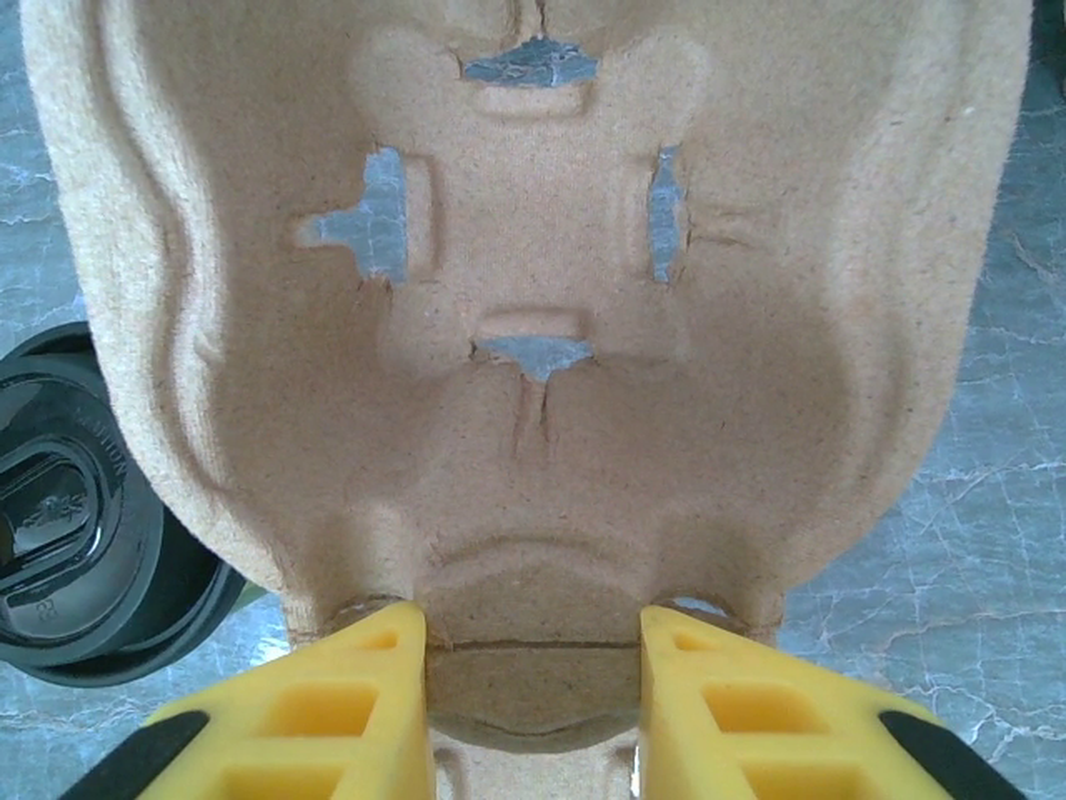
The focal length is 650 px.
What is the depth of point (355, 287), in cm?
10.6
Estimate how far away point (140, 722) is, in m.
0.27
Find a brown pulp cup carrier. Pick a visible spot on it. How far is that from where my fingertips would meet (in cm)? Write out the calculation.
Where the fingertips would meet: pixel (542, 639), depth ~ 9.3 cm
Brown pulp cup carrier: pixel (320, 415), depth ~ 9.7 cm
Forward = object depth - fingertip depth = 9.7 - 9.3 = 0.4 cm
Right of the fingertips ~ -3.3 cm
Down from the fingertips ~ -3.2 cm
Straight-line distance = sqrt(forward**2 + right**2 + down**2) = sqrt(0.4**2 + (-3.3)**2 + (-3.2)**2) = 4.6 cm
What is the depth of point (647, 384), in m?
0.11
